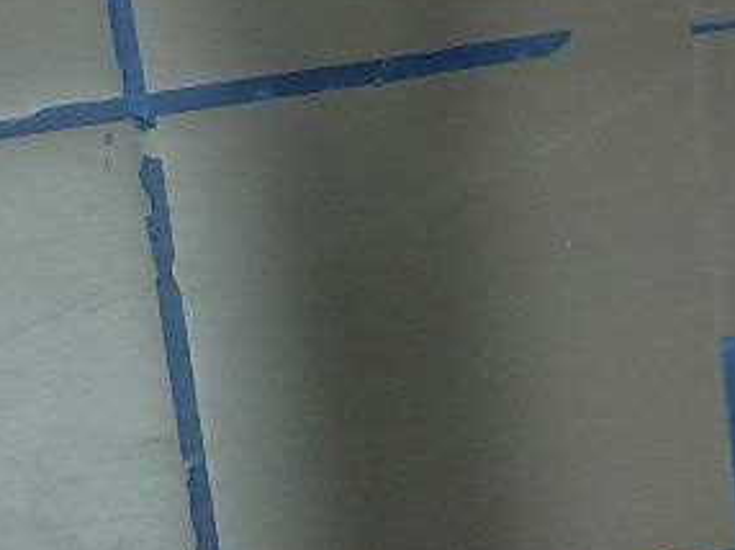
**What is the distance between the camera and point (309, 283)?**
51.5 centimeters

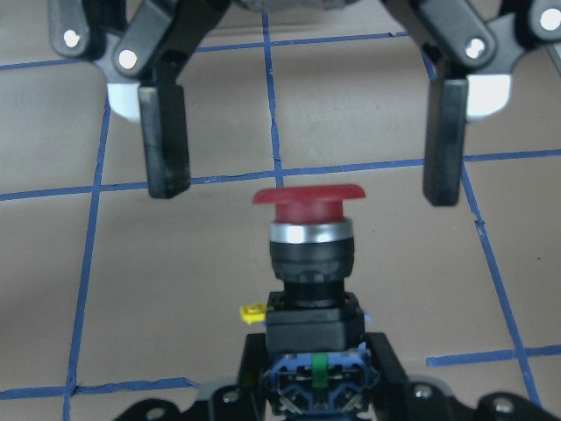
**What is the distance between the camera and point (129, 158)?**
54.8 centimeters

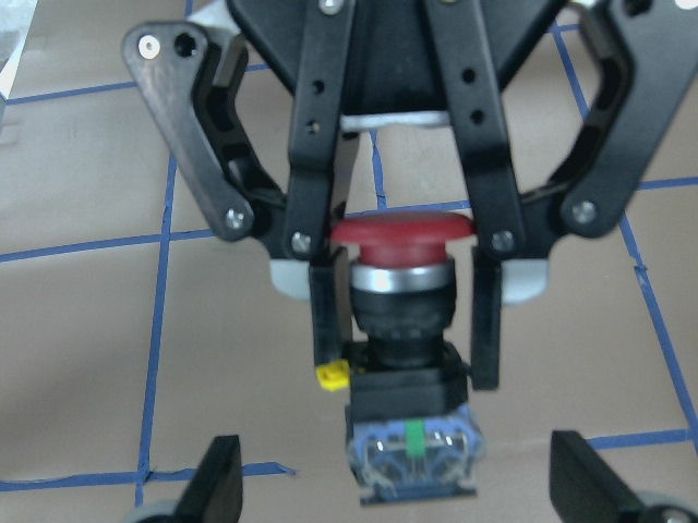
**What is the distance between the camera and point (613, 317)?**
47.0 centimeters

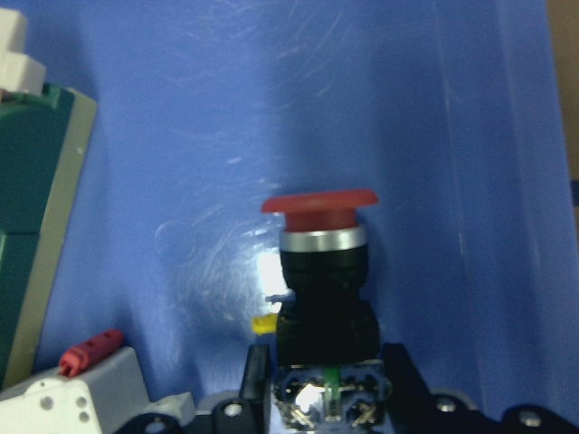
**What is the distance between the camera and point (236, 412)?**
11.0 centimeters

